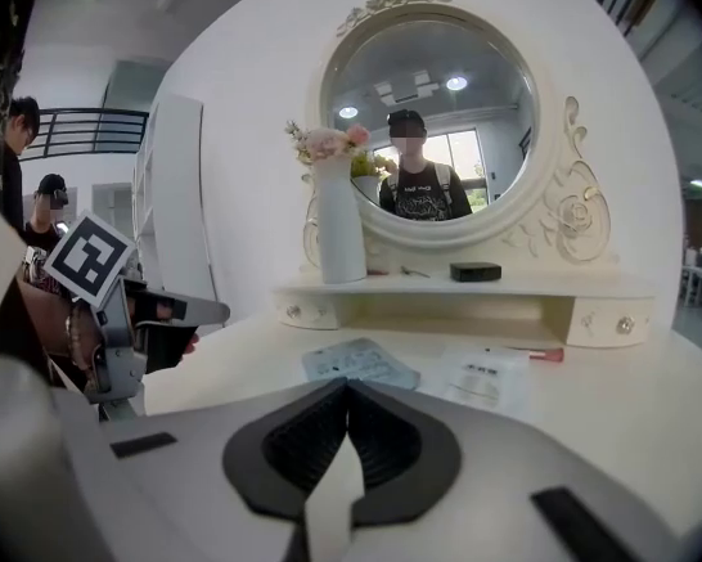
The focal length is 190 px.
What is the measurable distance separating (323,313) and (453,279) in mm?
235

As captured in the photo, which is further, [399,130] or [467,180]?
[399,130]

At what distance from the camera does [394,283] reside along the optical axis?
1.008 feet

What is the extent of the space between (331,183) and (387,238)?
151 millimetres

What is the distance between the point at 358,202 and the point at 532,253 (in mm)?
349

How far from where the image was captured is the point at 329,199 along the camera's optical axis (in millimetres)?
341

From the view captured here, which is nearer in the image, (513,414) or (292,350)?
(513,414)

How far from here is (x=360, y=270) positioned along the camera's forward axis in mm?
364

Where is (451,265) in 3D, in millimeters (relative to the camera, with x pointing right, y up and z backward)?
(158, 25, -282)

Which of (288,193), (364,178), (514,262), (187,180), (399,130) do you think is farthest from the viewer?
(187,180)

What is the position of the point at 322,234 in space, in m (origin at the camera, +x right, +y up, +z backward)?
(-0.054, 0.086, -0.354)

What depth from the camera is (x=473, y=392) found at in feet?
0.52

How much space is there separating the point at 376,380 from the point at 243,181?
73.2 centimetres

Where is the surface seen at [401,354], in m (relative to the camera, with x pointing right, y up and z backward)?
(0.071, -0.102, -0.255)

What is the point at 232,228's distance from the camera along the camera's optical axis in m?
0.69

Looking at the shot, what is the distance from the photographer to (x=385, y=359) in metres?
0.24

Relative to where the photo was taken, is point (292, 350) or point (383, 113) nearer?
point (292, 350)

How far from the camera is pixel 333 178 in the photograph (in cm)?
33.4

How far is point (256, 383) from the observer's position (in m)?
0.23

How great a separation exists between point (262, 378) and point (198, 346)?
245 mm

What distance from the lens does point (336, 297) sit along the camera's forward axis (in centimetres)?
35.8

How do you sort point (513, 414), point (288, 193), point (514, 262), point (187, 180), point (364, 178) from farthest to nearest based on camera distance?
point (187, 180), point (288, 193), point (364, 178), point (514, 262), point (513, 414)

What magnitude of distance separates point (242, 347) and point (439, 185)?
1.621 ft
